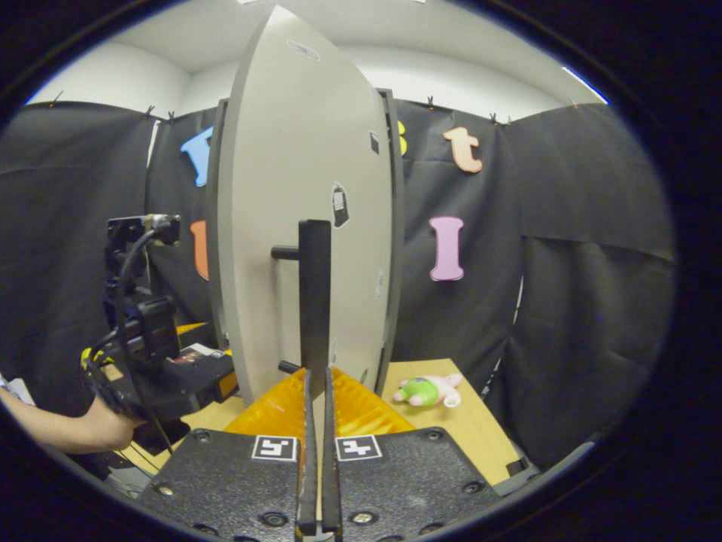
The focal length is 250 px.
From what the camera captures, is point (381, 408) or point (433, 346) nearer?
point (381, 408)

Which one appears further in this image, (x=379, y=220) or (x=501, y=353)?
(x=501, y=353)

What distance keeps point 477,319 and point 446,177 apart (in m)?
0.74

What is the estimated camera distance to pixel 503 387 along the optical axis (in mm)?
968

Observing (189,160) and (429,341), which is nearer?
(189,160)

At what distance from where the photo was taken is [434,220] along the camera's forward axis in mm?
990

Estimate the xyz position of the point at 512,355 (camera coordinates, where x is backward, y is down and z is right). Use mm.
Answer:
(-955, 456, 786)

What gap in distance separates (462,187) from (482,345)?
2.722 ft

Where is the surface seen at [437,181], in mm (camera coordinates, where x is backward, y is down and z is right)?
(-990, -456, 364)

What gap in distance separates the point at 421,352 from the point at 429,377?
364 millimetres

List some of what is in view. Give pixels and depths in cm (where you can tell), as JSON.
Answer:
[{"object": "small plush toy", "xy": [430, 389], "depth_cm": 55.9}, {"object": "door", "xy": [299, 188]}]

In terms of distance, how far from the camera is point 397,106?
96.5 centimetres

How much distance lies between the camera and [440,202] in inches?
39.05

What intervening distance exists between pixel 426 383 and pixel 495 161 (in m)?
1.17

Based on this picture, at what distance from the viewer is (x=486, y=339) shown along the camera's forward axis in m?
1.01

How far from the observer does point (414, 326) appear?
983mm

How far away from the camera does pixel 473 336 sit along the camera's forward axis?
1.01m

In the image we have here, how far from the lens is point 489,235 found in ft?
3.25
